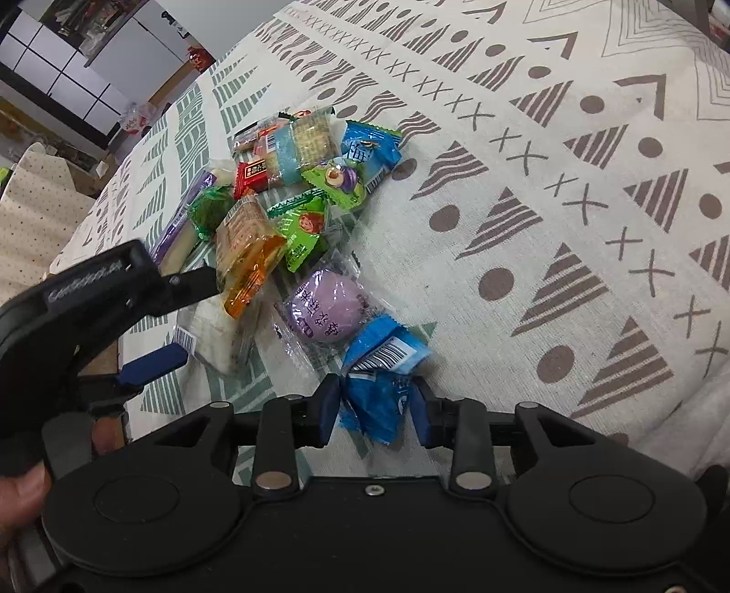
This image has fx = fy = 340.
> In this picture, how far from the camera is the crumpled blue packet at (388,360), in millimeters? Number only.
128
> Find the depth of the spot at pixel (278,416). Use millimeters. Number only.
81
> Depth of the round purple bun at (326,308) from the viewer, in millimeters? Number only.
164
